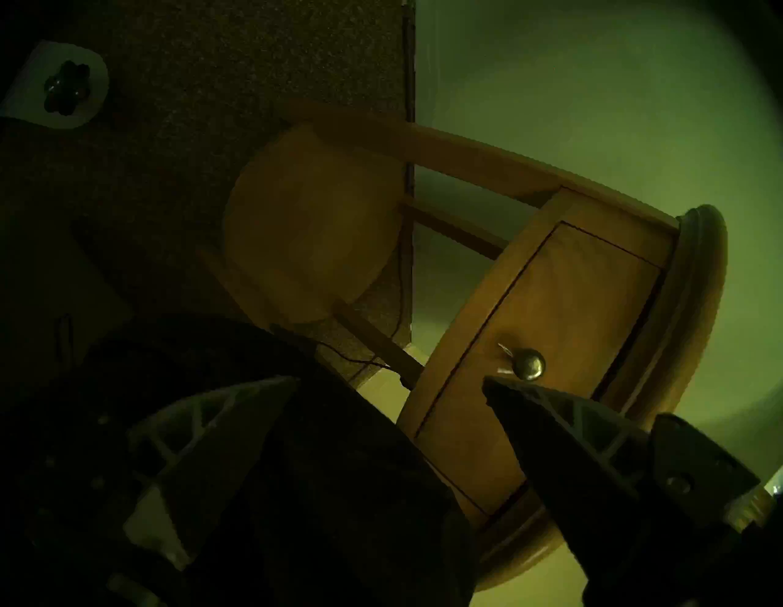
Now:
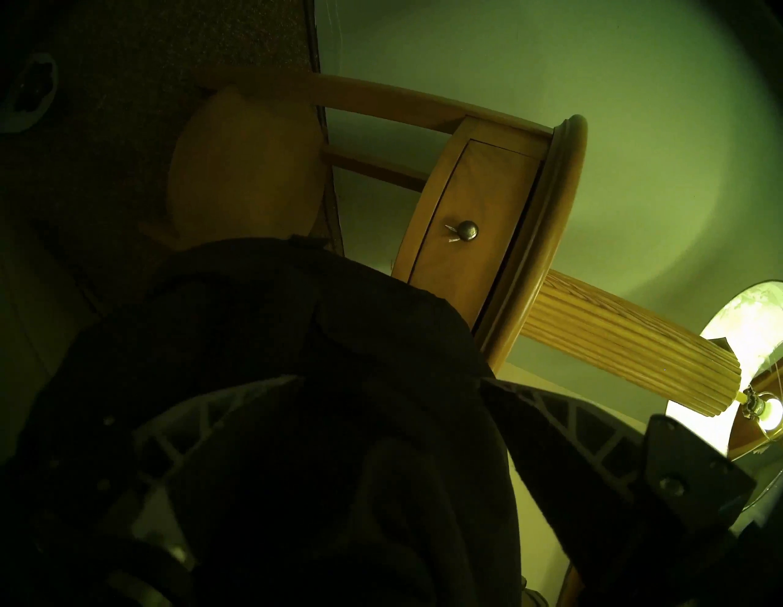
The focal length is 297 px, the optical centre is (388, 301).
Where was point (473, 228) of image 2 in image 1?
[537, 361]
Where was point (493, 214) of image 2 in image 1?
[575, 343]
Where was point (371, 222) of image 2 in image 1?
[444, 280]
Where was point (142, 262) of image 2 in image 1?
[196, 281]
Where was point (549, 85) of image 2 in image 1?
[668, 160]
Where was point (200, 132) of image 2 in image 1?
[266, 167]
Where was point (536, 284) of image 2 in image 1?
hidden
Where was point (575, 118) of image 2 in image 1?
[709, 212]
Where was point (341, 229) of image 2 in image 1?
[412, 280]
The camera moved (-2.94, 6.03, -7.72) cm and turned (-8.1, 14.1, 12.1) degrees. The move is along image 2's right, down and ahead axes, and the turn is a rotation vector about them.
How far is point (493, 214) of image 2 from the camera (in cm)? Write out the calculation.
In image 1: (575, 343)
Lens distortion: too large to triangulate
Estimated depth: about 26.8 cm
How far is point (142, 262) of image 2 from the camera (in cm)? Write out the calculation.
In image 1: (196, 281)
Lens distortion: too large to triangulate
Estimated depth: about 51.4 cm
